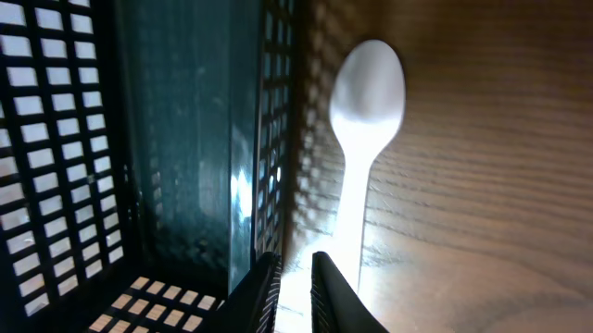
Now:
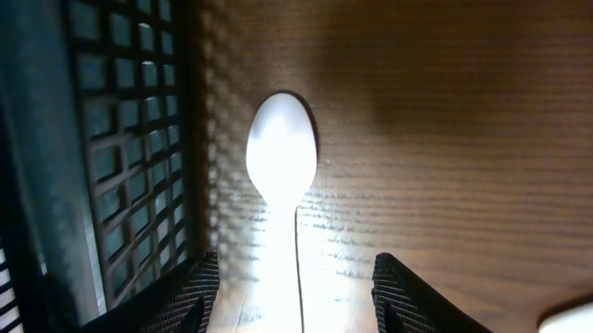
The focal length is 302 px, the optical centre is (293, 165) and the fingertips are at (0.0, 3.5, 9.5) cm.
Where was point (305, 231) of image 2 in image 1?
[376, 187]
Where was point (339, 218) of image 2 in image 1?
[414, 177]
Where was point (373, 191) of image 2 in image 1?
[455, 153]
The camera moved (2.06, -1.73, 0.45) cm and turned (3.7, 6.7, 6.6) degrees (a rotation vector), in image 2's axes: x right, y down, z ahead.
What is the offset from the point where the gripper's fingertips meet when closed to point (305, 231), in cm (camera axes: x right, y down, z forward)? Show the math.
In image 1: (376, 187)
Lens distortion: small
Corrected for the turn = (376, 187) rotated by (-3.7, -6.7, -6.6) degrees = (342, 198)
Shift in x = 342 - 305 = 37 px
Pixels from centre = 342 - 293 = 49 px
Depth = (focal length × move right - pixels from centre × move ahead) / shift = (302 × 2.06 - 49 × 0.45) / 37 = (622.12 - 22.05) / 37 = 600.07 / 37 = 16.2 cm
Right of the camera = (x - centre x) × depth / focal length = (305 - 293) × 16.2 / 302 = 0.6 cm
Down from the camera = (y - centre y) × depth / focal length = (231 - 165) × 16.2 / 302 = 3.5 cm
Offset = (right, down, depth) - fingertips = (0.6, 3.5, 16.2) - (0.0, 3.5, 9.5) = (0.6, 0.0, 6.7) cm
Would closing now pinch that exact spot? no
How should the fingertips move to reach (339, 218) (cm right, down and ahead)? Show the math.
In image 1: (414, 177)
Lens distortion: small
Corrected for the turn = (414, 177) rotated by (-3.7, -6.7, -6.6) degrees = (377, 184)
Shift in x = 377 - 339 = 38 px
Pixels from centre = 377 - 293 = 84 px
Depth = (focal length × move right - pixels from centre × move ahead) / shift = (302 × 2.06 - 84 × 0.45) / 38 = (622.12 - 37.8) / 38 = 584.32 / 38 = 15.4 cm
Right of the camera = (x - centre x) × depth / focal length = (339 - 293) × 15.4 / 302 = 2.3 cm
Down from the camera = (y - centre y) × depth / focal length = (218 - 165) × 15.4 / 302 = 2.7 cm
Offset = (right, down, depth) - fingertips = (2.3, 2.7, 15.4) - (0.0, 3.5, 9.5) = (2.3, -0.8, 5.9) cm
Would closing now pinch that exact spot? no
